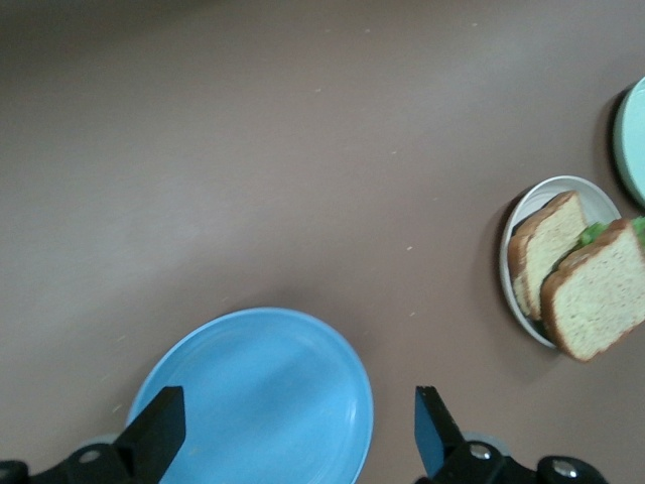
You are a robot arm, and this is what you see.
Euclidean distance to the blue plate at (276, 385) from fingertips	18.6 centimetres.
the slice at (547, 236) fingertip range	36.8 centimetres.
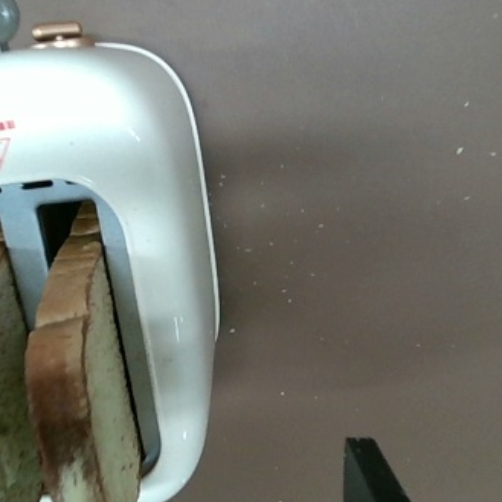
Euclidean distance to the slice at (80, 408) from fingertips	4.0 centimetres.
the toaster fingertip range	13.7 centimetres.
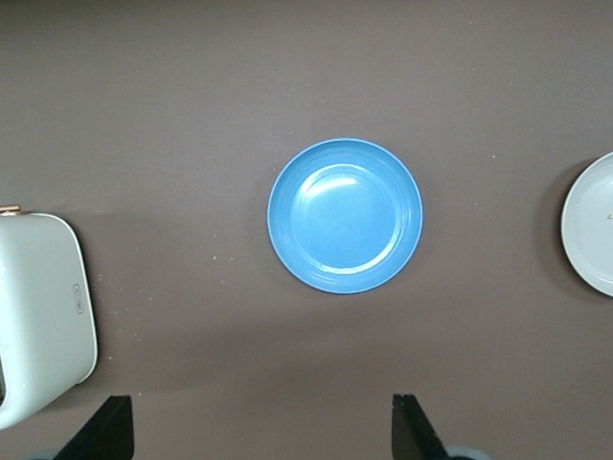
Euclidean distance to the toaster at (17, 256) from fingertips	40.7 centimetres.
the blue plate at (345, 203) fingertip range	43.6 centimetres.
